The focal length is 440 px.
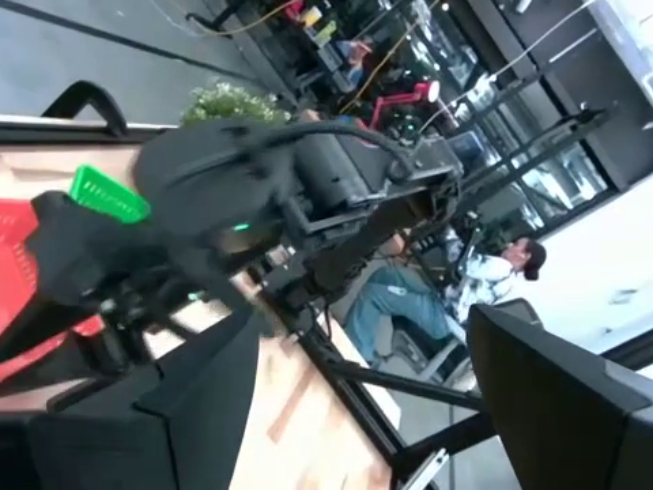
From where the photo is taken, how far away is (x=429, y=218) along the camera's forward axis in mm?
514

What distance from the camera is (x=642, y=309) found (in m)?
4.411

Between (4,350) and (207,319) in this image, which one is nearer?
(4,350)

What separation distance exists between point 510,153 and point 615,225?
1322mm

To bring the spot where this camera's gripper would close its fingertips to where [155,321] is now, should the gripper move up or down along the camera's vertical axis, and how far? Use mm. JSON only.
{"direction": "down", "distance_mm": 31}

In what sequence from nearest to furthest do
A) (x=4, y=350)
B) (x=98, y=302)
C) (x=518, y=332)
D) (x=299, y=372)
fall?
1. (x=518, y=332)
2. (x=98, y=302)
3. (x=4, y=350)
4. (x=299, y=372)

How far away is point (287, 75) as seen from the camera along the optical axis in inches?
179.42

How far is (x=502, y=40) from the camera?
406.1 centimetres

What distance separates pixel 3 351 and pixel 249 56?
4822 mm

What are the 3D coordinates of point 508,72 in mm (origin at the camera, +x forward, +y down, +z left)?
(4084, -1593, -1681)

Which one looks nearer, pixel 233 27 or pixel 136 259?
pixel 136 259

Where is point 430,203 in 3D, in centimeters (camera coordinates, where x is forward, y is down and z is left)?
(49.4, -4.6, -11.6)

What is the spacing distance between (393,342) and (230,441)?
304.2 centimetres

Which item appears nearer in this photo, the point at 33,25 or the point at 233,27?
the point at 33,25

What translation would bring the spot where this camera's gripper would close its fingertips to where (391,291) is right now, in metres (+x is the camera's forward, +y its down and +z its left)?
(2.641, 0.273, -0.393)

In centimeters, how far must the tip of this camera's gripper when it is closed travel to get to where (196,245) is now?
13.6

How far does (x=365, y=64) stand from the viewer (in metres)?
4.255

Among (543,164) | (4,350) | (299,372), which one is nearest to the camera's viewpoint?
(4,350)

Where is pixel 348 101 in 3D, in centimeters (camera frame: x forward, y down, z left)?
(421.7, -136.9, -21.3)

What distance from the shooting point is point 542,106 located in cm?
414.8

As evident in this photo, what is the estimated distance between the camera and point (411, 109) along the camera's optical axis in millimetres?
3103

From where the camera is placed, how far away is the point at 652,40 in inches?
146.04

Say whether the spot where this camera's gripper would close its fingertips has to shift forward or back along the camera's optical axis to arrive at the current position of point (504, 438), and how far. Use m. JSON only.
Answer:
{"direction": "back", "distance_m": 0.020}

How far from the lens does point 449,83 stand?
416.5cm

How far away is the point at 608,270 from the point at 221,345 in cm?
518.5

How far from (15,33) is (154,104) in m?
0.827

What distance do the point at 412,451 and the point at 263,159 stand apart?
2.465 feet
